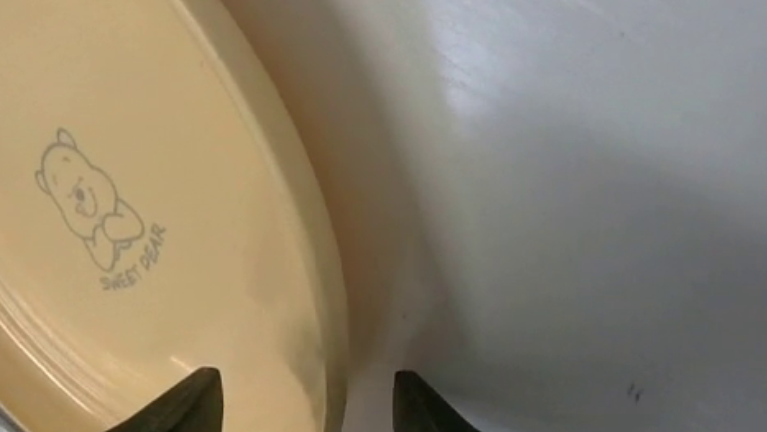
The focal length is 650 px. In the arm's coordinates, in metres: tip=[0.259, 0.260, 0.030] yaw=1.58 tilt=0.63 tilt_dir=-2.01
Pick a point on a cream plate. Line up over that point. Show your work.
Cream plate: pixel (61, 145)
Where the gripper would land: (322, 369)
Error right in the picture ≈ -0.081 m
Error up in the picture ≈ 0.040 m
Picture right, in the arm's axes = (cos(yaw), sin(yaw)) = (cos(1.58), sin(1.58)) = (-0.009, 1.000)
Picture up, in the arm's axes = (-sin(yaw), cos(yaw)) = (-1.000, -0.009)
Move = error right · picture right + error up · picture up = -0.081 · (-0.009, 1.000) + 0.040 · (-1.000, -0.009) = (-0.039, -0.081) m
Target = tip + move = (0.259, 0.260) + (-0.039, -0.081) = (0.220, 0.179) m
Distance to move = √((-0.039)² + (-0.081)²) = 0.090 m
Lined up to begin with (within 0.02 m)? 0.090 ≥ 0.02, so no
